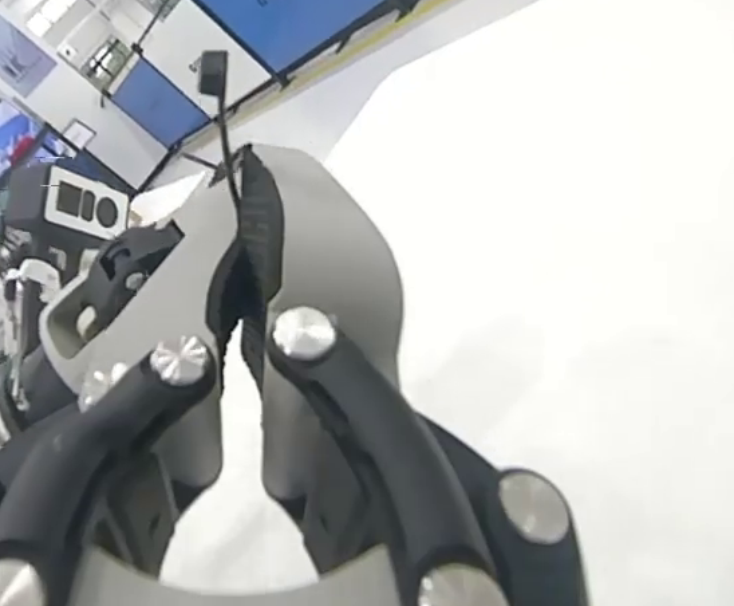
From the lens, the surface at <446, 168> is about 0.48 metres away.
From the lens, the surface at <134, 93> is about 4.83 metres away.
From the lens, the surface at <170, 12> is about 3.84 metres away.
